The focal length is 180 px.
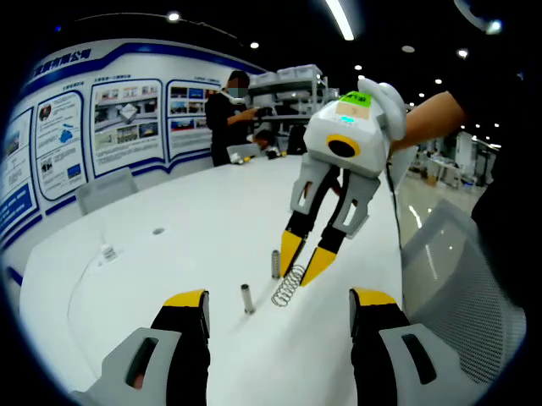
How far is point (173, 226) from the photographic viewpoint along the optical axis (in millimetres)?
467

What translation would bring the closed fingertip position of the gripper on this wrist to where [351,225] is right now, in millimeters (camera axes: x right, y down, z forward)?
(66, -42, 41)

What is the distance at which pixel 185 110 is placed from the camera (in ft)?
6.430

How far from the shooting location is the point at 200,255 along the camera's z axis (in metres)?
0.357

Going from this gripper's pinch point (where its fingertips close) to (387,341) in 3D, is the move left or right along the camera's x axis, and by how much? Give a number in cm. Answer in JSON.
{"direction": "right", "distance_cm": 4.1}

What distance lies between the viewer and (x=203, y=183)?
0.884 metres

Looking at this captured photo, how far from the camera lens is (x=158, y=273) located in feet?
0.948

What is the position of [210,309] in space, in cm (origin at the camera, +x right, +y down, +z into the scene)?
(-10.2, 15.8, 23.3)

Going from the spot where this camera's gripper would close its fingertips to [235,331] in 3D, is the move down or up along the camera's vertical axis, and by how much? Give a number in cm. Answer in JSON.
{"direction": "down", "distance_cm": 11.4}

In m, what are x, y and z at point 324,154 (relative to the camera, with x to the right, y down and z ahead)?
(0.044, -0.048, 0.152)

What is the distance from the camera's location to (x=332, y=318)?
0.717 ft

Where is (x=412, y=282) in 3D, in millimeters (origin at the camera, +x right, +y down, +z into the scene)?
(268, 149, 256)

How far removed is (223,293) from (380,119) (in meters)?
0.311

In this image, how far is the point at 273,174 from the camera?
1.021 m

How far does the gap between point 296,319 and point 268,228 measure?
0.876 feet

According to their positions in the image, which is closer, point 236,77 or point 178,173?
point 236,77

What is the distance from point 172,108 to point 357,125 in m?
2.488

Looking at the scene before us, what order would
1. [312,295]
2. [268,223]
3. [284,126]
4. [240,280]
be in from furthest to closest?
[284,126] > [268,223] > [240,280] > [312,295]

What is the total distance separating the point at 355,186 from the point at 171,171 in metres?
2.439

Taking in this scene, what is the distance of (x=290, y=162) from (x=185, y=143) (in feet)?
5.358

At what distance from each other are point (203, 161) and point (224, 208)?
88.35 inches

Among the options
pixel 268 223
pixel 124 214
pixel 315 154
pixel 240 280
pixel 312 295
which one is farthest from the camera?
pixel 124 214

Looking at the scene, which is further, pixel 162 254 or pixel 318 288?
pixel 162 254

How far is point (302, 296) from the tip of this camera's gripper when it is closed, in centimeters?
17.5

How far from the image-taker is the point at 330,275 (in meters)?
0.304

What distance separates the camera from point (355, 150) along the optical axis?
0.120 metres
